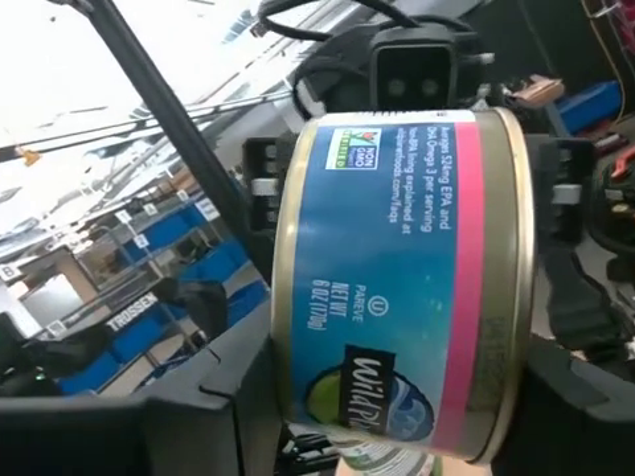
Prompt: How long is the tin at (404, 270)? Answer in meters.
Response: Approx. 0.067 meters

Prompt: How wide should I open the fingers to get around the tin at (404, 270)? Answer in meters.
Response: Approx. 0.045 meters

